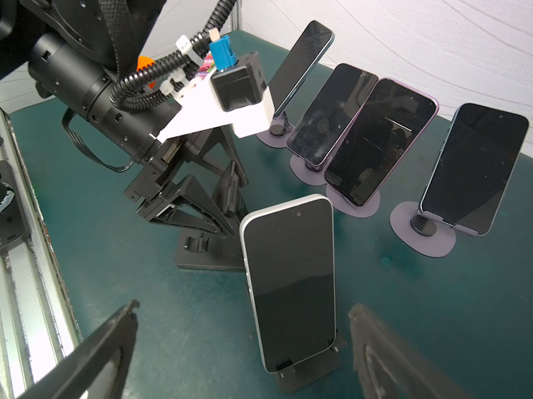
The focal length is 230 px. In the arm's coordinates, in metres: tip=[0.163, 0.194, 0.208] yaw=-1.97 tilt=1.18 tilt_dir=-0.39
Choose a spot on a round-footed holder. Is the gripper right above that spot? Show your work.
Round-footed holder: at (434, 240)
Spot straight below the gripper: (243, 368)
Gap right in the image ≈ 0.269 m
Gap up in the image ≈ 0.133 m
Image right, in the arm's axes = (cos(yaw), sin(yaw)) = (cos(-1.97), sin(-1.97)) = (-0.389, -0.921)
Image up, in the arm's axes = (-sin(yaw), cos(yaw)) = (0.921, -0.389)
Move = gap right × image right + gap up × image up = 0.269 × (-0.389, -0.921) + 0.133 × (0.921, -0.389) = (0.018, -0.299) m
Goal = tip + move = (0.163, 0.194) + (0.018, -0.299) = (0.181, -0.105) m
Length of the move = √(0.018² + (-0.299)²) = 0.300 m
Lined up (within 0.02 m)? 0.300 ≥ 0.02, so no
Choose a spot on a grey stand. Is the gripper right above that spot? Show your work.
Grey stand: at (274, 137)
Spot straight below the gripper: (243, 368)
Gap right in the image ≈ 0.064 m
Gap up in the image ≈ 0.352 m
Image right, in the arm's axes = (cos(yaw), sin(yaw)) = (cos(-1.97), sin(-1.97)) = (-0.389, -0.921)
Image up, in the arm's axes = (-sin(yaw), cos(yaw)) = (0.921, -0.389)
Move = gap right × image right + gap up × image up = 0.064 × (-0.389, -0.921) + 0.352 × (0.921, -0.389) = (0.299, -0.196) m
Goal = tip + move = (0.163, 0.194) + (0.299, -0.196) = (0.462, -0.002) m
Length of the move = √(0.299² + (-0.196)²) = 0.358 m
Lined up (within 0.02 m)? 0.358 ≥ 0.02, so no
